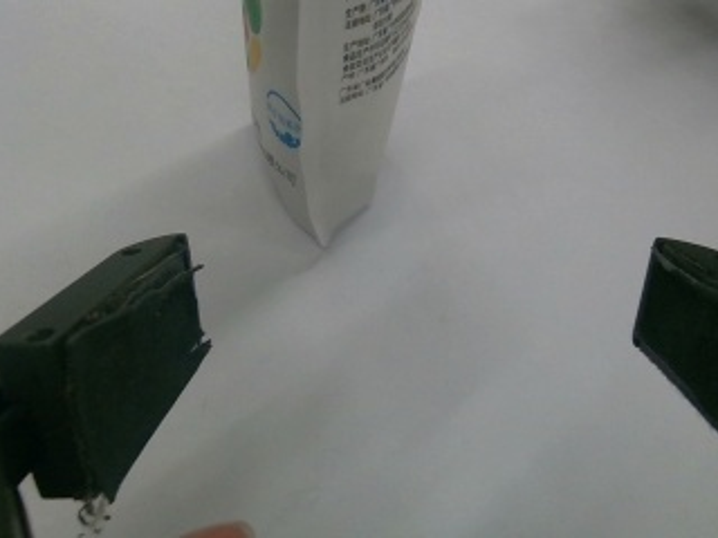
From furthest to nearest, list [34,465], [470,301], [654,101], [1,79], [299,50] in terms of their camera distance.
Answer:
1. [654,101]
2. [1,79]
3. [470,301]
4. [299,50]
5. [34,465]

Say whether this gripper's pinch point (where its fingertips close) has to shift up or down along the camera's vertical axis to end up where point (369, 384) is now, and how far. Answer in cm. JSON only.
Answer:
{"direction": "down", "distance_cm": 3.5}

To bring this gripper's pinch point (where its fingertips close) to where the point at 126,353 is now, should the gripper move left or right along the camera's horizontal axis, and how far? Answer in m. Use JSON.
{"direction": "left", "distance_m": 0.050}

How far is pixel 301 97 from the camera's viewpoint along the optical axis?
0.131 meters

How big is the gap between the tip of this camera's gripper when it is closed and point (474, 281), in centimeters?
7.7

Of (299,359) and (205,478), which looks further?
(299,359)

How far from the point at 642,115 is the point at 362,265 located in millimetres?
192

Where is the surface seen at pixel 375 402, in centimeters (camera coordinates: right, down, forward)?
(0.6, 4.2, 15.2)

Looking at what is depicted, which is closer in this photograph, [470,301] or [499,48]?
[470,301]

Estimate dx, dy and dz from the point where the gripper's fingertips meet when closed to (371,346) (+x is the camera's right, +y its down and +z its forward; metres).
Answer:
(-0.012, 0.024, 0.051)

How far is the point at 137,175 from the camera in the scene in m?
0.185

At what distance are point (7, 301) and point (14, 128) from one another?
7.5cm

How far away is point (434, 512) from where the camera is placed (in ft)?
0.452

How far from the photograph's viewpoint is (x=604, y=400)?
0.164m

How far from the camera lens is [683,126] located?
0.257 metres

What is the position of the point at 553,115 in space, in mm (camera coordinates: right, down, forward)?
(100, -79, 244)

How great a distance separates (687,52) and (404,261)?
26.7 centimetres

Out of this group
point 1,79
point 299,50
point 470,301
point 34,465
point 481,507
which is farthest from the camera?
point 1,79

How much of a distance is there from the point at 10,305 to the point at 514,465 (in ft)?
0.530

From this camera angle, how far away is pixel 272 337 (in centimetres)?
15.9

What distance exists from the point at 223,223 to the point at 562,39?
0.772 feet

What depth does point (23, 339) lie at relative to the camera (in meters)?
0.063

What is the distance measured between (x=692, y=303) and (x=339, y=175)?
0.369 ft

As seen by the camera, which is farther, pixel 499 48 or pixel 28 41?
pixel 499 48

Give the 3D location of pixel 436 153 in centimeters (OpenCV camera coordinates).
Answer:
(3.5, -5.2, 21.6)

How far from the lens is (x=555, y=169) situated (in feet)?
0.731

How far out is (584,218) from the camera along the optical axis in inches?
8.22
